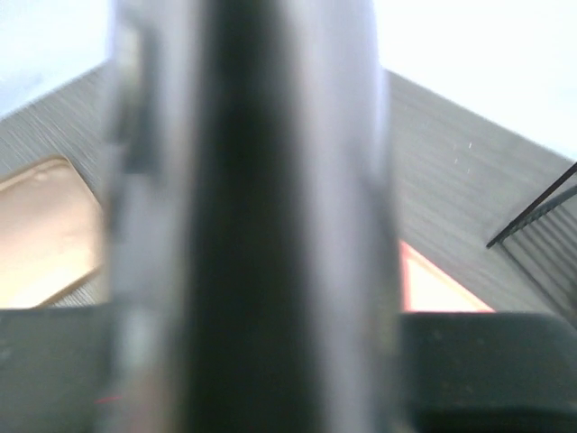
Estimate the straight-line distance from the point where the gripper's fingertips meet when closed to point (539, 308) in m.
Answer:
0.350

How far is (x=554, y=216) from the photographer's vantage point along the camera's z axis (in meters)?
0.419

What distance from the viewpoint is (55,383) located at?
30 millimetres

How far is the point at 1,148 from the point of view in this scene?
467 millimetres

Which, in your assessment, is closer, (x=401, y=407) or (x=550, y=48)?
(x=401, y=407)

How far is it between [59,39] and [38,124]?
6.58 inches

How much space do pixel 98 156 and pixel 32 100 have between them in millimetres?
169

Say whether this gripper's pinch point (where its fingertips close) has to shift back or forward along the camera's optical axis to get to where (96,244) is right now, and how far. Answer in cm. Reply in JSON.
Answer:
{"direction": "forward", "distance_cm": 24.4}

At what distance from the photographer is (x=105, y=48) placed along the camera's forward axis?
0.600m

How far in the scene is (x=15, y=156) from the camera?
460 mm

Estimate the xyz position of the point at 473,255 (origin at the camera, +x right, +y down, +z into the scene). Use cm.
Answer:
(20.7, 4.5, 39.5)

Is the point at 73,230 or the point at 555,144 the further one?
the point at 555,144

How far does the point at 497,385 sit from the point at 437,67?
2.018 ft

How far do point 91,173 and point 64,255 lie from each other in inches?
4.54

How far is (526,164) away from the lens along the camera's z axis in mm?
468

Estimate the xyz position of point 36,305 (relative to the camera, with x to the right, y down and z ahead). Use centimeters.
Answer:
(-25.8, 9.1, 35.6)

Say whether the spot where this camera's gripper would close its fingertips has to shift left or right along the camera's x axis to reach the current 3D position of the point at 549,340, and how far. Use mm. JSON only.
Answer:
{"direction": "right", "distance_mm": 28}

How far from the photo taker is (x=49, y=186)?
0.434 meters

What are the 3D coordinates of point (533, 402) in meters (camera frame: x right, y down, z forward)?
(0.021, 0.016, 0.030)

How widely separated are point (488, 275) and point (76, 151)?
0.531 metres

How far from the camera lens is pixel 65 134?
1.580 feet

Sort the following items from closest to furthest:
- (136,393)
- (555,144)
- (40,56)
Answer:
(136,393)
(555,144)
(40,56)

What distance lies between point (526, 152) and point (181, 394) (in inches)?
22.28

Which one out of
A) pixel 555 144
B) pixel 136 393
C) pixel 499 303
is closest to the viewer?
pixel 136 393

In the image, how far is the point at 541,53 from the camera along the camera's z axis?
1.477ft

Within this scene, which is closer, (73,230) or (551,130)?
(73,230)

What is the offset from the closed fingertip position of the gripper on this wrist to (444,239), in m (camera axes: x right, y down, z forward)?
(0.181, 0.009, 0.256)
